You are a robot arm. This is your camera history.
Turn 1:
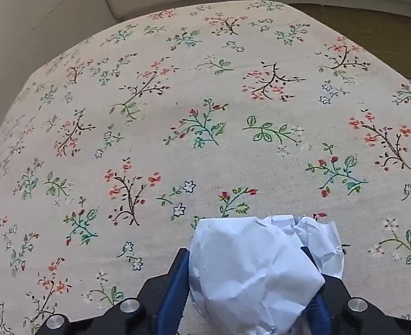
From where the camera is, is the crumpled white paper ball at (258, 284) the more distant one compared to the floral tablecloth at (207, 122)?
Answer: nope
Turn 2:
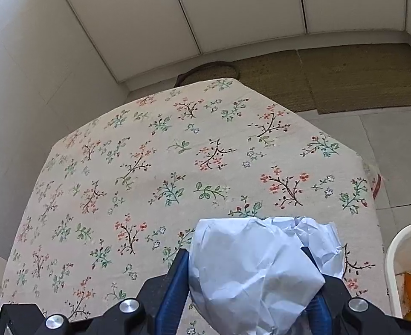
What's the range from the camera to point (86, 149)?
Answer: About 18.4 inches.
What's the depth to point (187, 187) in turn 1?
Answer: Looks like 7.4 inches.
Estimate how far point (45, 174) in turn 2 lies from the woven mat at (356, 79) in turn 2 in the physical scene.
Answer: The distance is about 35.8 inches.
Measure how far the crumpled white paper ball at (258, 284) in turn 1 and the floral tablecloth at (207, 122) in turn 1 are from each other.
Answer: Roughly 6.0 inches.
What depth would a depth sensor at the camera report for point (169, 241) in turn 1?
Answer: I'd estimate 6.7 inches.
